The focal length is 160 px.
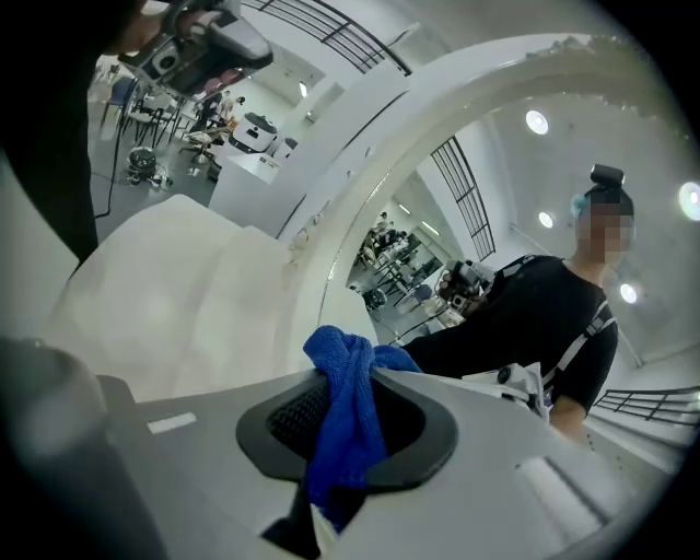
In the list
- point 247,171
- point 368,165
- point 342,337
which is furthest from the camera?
point 247,171

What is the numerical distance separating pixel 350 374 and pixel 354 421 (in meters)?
0.027

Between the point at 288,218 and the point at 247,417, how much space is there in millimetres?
1278

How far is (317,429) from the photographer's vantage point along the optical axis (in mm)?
75

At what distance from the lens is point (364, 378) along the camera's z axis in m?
0.088

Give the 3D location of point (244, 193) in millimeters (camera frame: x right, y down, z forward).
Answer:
(-731, -626, 954)

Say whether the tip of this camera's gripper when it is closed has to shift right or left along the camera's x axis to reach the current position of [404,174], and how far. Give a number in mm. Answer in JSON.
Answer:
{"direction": "right", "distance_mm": 101}

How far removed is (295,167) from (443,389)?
123.0 cm

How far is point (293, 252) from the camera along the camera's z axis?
0.332 metres

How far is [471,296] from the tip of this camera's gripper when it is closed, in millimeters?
403

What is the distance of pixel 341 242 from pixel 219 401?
229 mm

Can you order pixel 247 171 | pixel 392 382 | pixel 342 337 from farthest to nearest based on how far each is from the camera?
pixel 247 171 → pixel 342 337 → pixel 392 382

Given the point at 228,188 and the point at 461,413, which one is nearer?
the point at 461,413

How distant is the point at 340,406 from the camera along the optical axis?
0.254 ft

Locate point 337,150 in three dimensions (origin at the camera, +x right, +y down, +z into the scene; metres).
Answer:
(-0.076, -0.840, 0.881)

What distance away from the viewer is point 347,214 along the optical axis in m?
0.250

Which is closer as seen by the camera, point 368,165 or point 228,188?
point 368,165

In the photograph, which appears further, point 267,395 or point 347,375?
point 347,375

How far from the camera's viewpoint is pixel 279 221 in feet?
3.726

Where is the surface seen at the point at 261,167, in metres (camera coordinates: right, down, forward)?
(-0.678, -0.892, 1.040)

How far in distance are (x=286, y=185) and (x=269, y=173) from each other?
0.924 feet

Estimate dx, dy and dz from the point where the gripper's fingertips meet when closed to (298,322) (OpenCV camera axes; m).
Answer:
(-0.061, -0.001, 0.103)

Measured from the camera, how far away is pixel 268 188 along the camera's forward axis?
0.971 m

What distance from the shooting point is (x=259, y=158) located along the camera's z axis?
1157 millimetres

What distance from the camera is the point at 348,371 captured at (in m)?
0.093

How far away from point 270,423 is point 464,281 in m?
0.447

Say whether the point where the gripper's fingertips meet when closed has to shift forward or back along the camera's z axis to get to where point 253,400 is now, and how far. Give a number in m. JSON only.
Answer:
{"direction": "back", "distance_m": 0.052}
